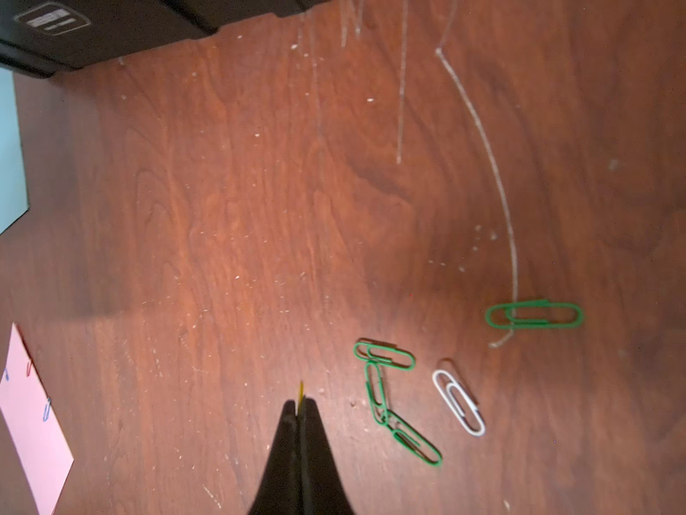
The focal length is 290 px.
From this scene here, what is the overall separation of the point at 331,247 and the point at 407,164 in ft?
0.165

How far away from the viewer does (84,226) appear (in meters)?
0.249

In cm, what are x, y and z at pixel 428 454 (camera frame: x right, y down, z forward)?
(3.6, 8.0, 13.4)

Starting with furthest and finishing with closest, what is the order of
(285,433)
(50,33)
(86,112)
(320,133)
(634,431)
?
(86,112)
(50,33)
(320,133)
(634,431)
(285,433)

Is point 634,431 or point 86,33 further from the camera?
point 86,33

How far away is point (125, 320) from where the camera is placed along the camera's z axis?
0.226 m

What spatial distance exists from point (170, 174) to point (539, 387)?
23.3cm

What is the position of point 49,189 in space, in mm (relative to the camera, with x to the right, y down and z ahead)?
(-330, -71, 278)

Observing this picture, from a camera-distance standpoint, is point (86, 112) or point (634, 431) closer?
point (634, 431)

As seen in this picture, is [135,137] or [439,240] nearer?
[439,240]

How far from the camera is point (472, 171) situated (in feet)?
0.402

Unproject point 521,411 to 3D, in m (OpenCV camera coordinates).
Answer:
(0.066, 0.054, 0.121)

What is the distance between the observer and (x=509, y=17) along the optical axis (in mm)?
115

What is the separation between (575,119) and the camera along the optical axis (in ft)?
0.363

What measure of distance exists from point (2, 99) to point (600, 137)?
0.611 meters

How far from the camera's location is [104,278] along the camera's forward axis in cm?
23.7

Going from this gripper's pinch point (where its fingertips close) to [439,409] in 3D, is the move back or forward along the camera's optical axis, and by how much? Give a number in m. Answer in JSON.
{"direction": "forward", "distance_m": 0.037}

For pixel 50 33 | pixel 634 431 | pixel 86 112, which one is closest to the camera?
pixel 634 431

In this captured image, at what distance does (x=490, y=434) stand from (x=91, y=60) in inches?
14.52

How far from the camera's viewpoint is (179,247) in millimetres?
194

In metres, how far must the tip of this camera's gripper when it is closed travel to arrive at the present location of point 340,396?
0.058

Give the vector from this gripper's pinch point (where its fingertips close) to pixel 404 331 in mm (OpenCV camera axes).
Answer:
(40, -18, 41)

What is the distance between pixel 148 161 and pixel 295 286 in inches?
6.18

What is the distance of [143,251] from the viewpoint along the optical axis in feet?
0.691

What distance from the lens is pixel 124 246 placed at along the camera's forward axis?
0.223 m

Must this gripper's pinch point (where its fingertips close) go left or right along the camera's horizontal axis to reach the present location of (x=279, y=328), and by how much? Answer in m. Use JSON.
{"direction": "left", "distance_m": 0.024}

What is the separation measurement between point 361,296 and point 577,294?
7.8cm
